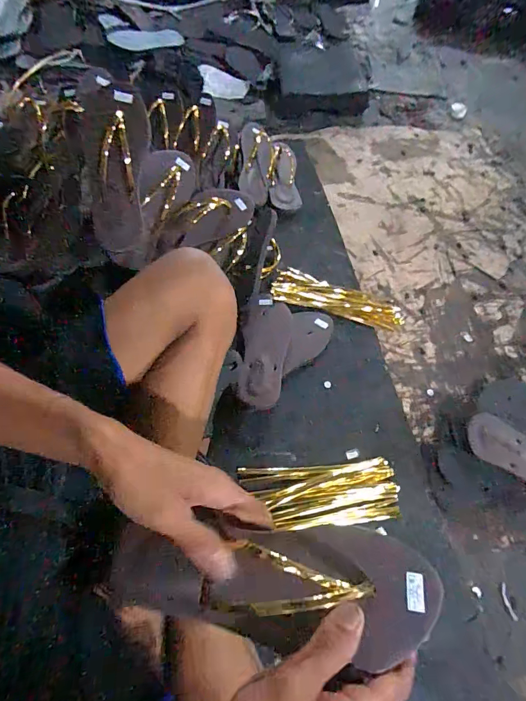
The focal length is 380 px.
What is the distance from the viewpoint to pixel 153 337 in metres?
0.453

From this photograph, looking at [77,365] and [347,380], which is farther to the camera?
[347,380]

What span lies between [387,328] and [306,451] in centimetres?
29.1

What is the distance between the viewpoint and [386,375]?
2.192 ft

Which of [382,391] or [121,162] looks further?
[382,391]

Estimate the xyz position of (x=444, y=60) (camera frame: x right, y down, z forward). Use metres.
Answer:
(0.588, -0.942, 1.234)

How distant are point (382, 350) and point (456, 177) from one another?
56.0cm

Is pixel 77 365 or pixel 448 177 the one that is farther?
pixel 448 177

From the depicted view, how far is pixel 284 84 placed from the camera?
1148 millimetres

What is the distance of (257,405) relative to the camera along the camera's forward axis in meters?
0.596

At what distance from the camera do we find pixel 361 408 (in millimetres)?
629

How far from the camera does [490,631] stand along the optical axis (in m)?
0.484

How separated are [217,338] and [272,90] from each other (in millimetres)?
1058

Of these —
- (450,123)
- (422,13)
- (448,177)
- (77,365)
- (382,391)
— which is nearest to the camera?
(77,365)

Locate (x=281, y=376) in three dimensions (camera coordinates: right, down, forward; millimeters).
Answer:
(30, 43, 633)

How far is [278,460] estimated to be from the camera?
573mm

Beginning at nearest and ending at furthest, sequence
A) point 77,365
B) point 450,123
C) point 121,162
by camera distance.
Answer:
point 77,365, point 121,162, point 450,123

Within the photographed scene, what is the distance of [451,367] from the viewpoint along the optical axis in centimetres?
69.2

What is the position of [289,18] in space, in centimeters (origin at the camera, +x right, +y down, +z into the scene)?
(8.6, -107.2, 122.9)

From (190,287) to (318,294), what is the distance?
0.351m

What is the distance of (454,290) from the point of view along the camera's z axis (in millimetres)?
779

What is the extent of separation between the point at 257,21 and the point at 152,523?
1.537 metres

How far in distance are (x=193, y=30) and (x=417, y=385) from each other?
1.325 m
